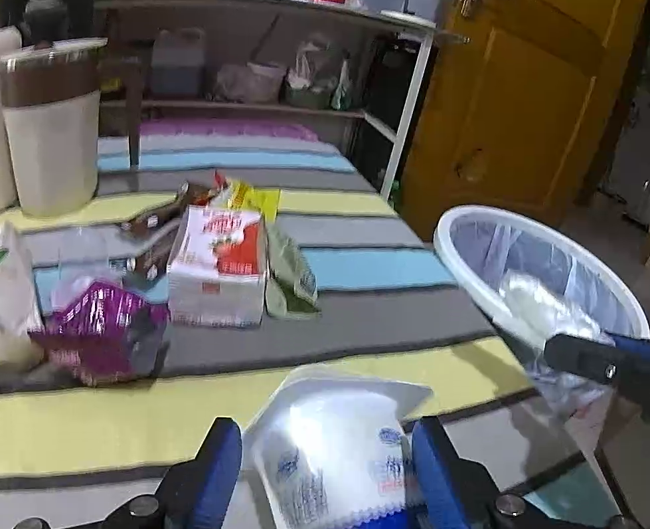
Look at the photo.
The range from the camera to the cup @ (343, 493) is 3.8 inches.
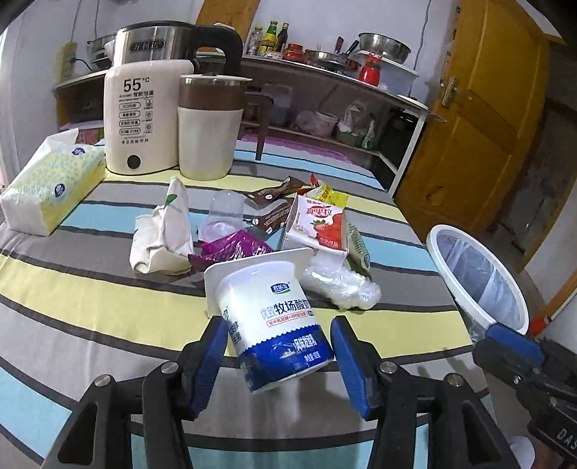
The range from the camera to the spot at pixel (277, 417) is 4.1 inches.
